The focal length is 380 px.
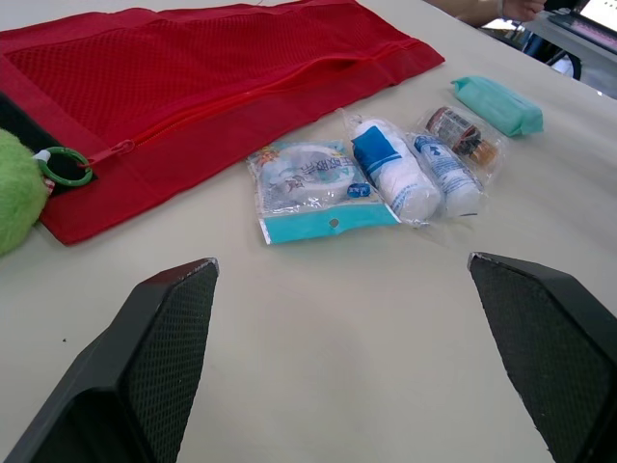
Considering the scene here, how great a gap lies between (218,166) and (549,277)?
0.191 meters

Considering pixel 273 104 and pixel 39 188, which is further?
pixel 273 104

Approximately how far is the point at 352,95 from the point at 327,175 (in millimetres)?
133

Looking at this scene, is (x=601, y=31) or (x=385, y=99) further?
(x=601, y=31)

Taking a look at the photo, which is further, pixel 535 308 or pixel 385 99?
pixel 385 99

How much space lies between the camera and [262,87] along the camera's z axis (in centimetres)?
29.0

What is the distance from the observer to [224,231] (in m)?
0.199

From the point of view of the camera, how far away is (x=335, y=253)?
0.699 feet

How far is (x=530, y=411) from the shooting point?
76 mm

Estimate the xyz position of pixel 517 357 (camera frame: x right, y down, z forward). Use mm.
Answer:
(45, 27, 81)

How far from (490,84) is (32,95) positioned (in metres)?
0.400

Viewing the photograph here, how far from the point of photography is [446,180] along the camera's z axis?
0.247 m

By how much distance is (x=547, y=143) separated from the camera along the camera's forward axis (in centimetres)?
39.8

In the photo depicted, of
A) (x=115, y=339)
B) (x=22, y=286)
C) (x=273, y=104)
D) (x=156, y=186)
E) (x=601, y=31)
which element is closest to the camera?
(x=115, y=339)

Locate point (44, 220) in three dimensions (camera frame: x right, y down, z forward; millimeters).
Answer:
(-121, -5, 171)

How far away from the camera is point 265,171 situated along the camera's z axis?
0.229 meters

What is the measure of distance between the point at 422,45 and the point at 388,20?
0.120 metres

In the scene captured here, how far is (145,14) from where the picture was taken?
0.306 m

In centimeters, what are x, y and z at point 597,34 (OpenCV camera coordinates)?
(75.2, -51.6, 97.6)

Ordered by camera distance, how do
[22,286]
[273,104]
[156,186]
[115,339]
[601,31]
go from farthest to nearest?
[601,31] → [273,104] → [156,186] → [22,286] → [115,339]

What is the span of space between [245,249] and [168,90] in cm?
13.4

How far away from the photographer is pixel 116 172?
199 millimetres

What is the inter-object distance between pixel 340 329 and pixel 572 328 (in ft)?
0.404
